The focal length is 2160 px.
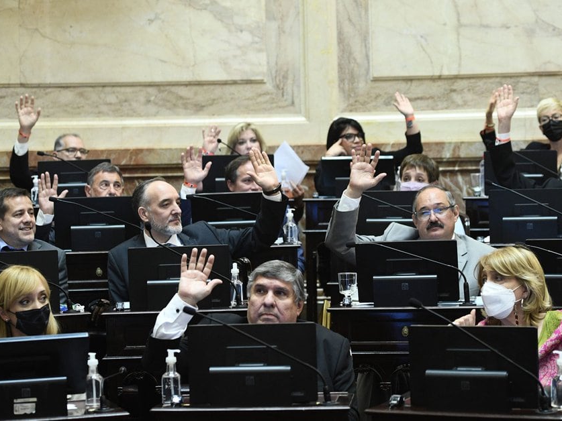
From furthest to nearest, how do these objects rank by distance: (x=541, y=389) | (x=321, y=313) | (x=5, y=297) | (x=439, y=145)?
(x=439, y=145) > (x=321, y=313) > (x=5, y=297) > (x=541, y=389)

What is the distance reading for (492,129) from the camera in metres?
14.5

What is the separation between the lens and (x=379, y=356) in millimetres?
10059

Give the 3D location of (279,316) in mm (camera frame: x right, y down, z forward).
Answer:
(-5, 425, 8688)

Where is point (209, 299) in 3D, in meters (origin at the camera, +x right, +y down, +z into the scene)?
(-0.34, 0.42, 10.27)

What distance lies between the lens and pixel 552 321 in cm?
809

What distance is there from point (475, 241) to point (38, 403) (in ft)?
13.8

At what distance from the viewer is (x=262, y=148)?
15.7 metres

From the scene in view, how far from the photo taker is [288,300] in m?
8.74

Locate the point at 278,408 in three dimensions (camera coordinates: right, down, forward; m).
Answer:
(-0.01, 0.68, 7.37)

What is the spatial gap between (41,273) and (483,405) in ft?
11.5

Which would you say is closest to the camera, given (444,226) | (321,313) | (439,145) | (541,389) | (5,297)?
(541,389)

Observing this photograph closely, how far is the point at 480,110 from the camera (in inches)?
692

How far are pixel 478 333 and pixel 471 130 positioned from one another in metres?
10.3

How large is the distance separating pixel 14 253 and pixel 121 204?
7.43 ft

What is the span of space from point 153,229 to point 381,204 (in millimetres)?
1485

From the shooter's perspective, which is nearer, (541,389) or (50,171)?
(541,389)

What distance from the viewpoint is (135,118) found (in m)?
17.9

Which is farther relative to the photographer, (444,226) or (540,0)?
(540,0)

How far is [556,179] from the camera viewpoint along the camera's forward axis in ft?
46.8

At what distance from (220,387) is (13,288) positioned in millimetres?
1622

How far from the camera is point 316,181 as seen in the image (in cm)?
1531
